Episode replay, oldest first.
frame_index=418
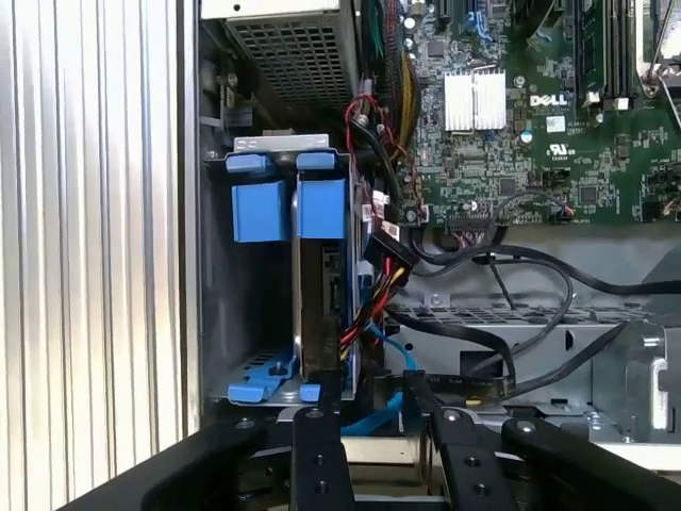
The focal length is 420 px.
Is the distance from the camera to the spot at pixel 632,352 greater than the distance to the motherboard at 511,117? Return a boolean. False
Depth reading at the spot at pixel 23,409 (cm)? The z-distance from the camera to the spot at pixel 23,409 is 36.7 cm.
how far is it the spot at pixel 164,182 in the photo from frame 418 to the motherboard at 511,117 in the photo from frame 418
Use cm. The distance of the spot at pixel 164,182 in the photo from frame 418 from the motherboard at 511,117 in the photo from frame 418 is about 28.4 cm.
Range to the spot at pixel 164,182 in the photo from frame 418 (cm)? From the lens, the spot at pixel 164,182 in the photo from frame 418 is about 35.7 cm away.
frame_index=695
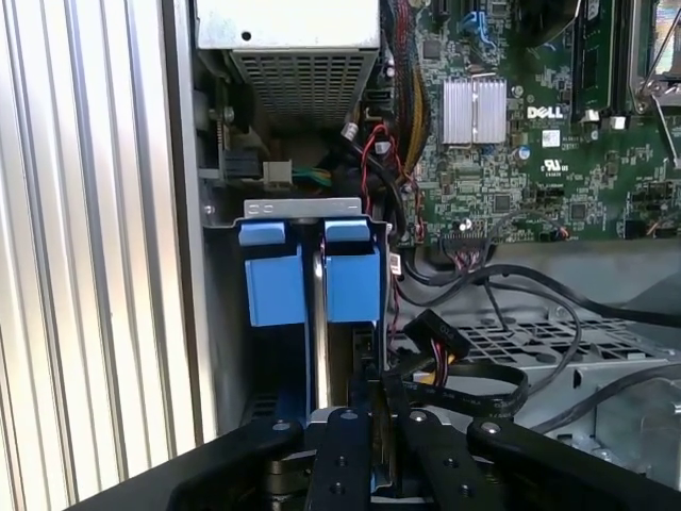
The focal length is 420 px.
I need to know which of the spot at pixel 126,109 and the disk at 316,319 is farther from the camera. Of the spot at pixel 126,109 and the disk at 316,319, the more distant from the viewpoint is the spot at pixel 126,109.
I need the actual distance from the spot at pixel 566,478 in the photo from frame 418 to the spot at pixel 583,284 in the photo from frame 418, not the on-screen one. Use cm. The 3D distance between the spot at pixel 566,478 in the photo from frame 418 and the spot at pixel 583,284 in the photo from frame 418 comes to 26.5 cm.
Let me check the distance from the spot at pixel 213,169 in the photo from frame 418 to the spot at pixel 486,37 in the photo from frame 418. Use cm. In the real scene, the spot at pixel 213,169 in the photo from frame 418 and the spot at pixel 486,37 in the photo from frame 418 are separated by 22.4 cm, point to point.
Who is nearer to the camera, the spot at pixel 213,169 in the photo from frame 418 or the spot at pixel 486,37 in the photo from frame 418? Of the spot at pixel 213,169 in the photo from frame 418 and the spot at pixel 486,37 in the photo from frame 418, the camera is closer to the spot at pixel 213,169 in the photo from frame 418.
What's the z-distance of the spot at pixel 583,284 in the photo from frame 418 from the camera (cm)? Measured from the camera, the spot at pixel 583,284 in the photo from frame 418 is 31.1 cm away.
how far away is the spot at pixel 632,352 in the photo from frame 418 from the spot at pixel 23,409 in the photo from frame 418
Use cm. Between the spot at pixel 23,409 in the photo from frame 418 and the spot at pixel 632,352 in the photo from frame 418, the distance is 45.8 cm.
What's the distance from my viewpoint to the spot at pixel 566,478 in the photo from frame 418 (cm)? The range from the camera to the spot at pixel 566,478 in the photo from frame 418 is 8.5 cm.
